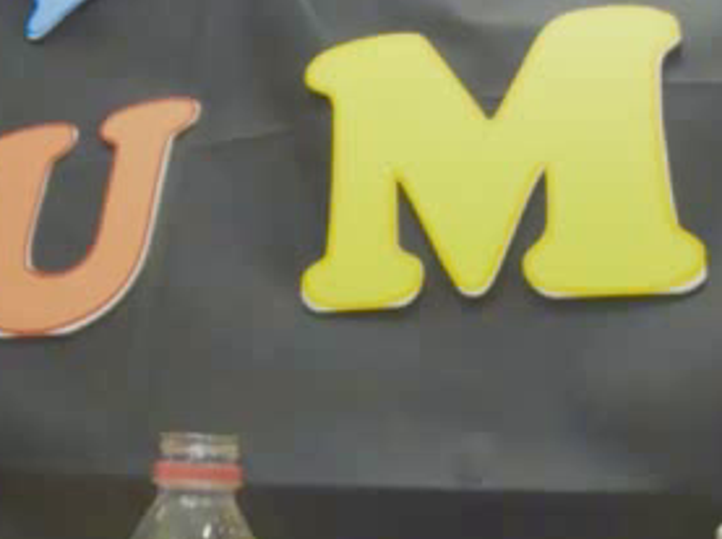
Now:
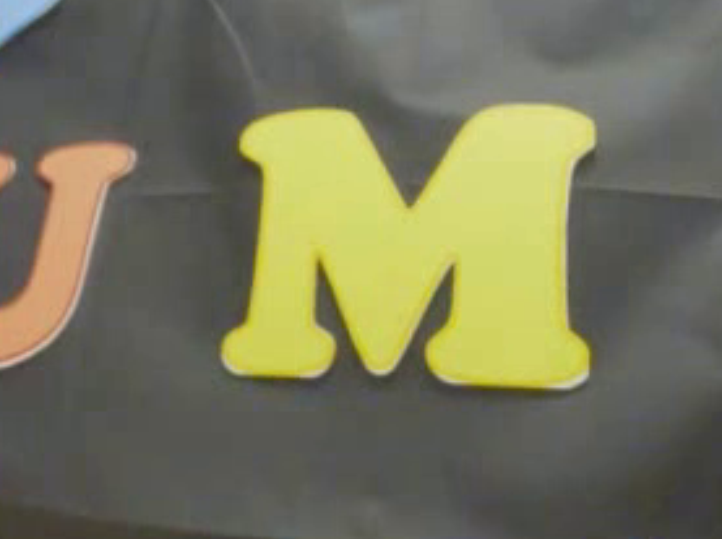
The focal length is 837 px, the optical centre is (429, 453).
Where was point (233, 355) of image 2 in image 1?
[314, 291]
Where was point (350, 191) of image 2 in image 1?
[426, 110]
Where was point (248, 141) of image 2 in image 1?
[314, 74]
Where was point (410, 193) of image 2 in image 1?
[489, 105]
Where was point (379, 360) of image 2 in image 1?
[473, 280]
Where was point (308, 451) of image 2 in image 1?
[403, 387]
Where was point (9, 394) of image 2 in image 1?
[79, 358]
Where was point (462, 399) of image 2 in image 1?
[568, 314]
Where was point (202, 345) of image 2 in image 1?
[280, 285]
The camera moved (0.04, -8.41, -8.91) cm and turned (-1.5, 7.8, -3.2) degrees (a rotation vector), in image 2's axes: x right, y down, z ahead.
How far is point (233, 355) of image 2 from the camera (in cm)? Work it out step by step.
Same point in image 1: (314, 291)
Lens distortion: too large to triangulate
Depth by eye ≈ 80.6 cm
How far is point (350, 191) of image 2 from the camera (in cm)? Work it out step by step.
Same point in image 1: (426, 110)
Lens distortion: too large to triangulate
Depth by eye ≈ 78.4 cm
